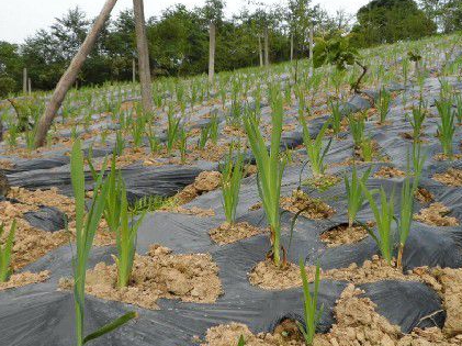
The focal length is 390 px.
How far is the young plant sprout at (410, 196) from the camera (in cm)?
121.5
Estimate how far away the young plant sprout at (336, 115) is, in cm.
275.0
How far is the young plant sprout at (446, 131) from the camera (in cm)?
224.6
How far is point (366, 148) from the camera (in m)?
2.313
